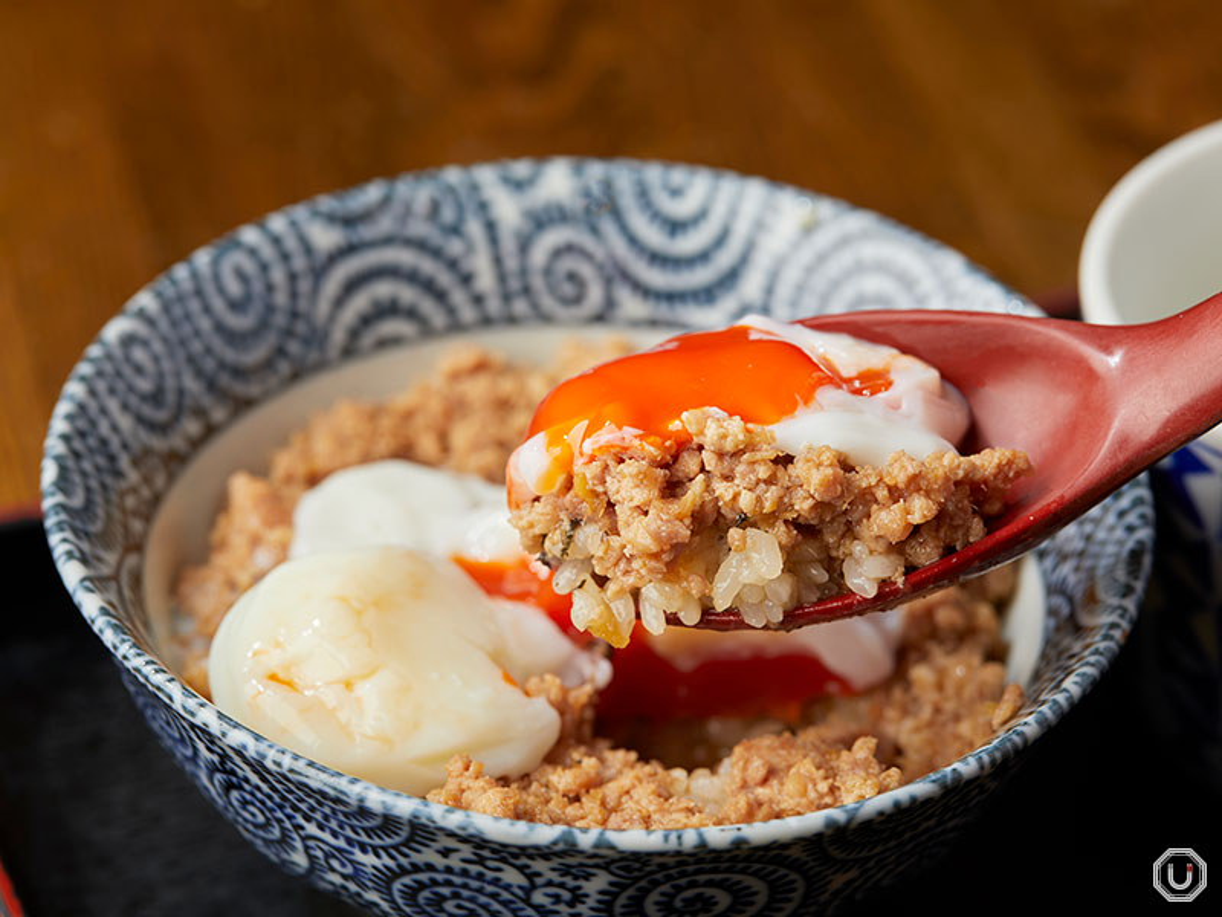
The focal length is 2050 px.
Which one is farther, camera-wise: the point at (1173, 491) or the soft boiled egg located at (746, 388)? The point at (1173, 491).
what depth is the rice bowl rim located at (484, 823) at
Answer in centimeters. It's about 20.3 cm away.
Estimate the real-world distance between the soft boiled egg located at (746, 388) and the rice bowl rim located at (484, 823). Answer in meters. Estimated: 0.057 m.
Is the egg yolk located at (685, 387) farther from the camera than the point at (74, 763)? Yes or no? no
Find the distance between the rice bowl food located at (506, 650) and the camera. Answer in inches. Roughly 9.6 in from the viewpoint.
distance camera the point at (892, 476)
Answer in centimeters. Approximately 22.1 cm.
